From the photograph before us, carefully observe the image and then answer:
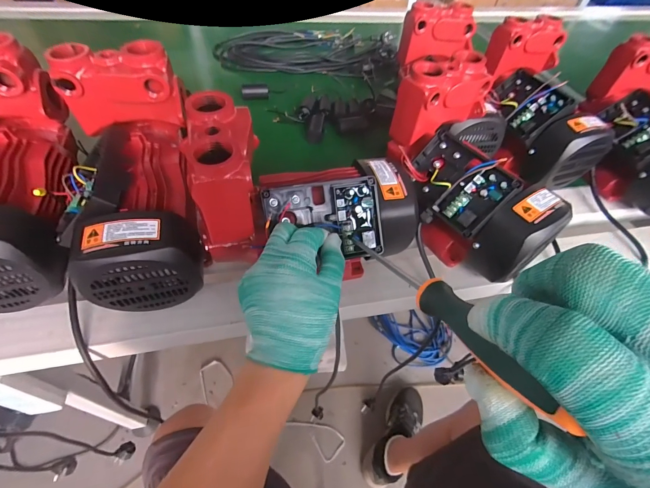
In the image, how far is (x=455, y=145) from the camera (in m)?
0.406

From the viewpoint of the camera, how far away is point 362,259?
432 mm

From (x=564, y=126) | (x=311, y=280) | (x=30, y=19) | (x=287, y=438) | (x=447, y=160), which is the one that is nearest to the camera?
(x=311, y=280)

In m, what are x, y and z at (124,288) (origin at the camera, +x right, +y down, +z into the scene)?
(-0.205, 0.046, 0.321)

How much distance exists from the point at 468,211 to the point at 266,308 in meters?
0.261

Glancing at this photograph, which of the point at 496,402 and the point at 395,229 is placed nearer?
the point at 496,402

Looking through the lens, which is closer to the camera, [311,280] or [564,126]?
[311,280]

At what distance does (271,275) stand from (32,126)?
15.67 inches

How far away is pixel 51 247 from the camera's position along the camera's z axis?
33.6cm

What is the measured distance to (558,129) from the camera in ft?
1.621

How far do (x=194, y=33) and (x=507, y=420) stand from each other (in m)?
2.918

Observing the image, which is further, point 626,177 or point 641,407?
point 626,177

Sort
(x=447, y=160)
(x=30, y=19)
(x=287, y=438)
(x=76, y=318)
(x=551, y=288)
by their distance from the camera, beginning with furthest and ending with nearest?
(x=30, y=19) → (x=287, y=438) → (x=447, y=160) → (x=76, y=318) → (x=551, y=288)

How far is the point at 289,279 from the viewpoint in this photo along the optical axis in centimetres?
25.5

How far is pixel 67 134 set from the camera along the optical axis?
43.0 centimetres

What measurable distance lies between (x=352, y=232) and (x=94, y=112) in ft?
1.047

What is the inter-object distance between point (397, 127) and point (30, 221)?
428mm

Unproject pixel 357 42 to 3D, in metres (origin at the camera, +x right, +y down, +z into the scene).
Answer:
(0.089, -0.553, 0.862)

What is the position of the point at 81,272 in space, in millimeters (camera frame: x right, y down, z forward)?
(-225, 27, 290)

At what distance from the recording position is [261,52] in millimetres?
795

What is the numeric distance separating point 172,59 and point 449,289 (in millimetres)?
2797

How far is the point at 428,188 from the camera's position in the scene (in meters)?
0.420

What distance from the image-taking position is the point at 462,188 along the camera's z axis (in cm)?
39.0
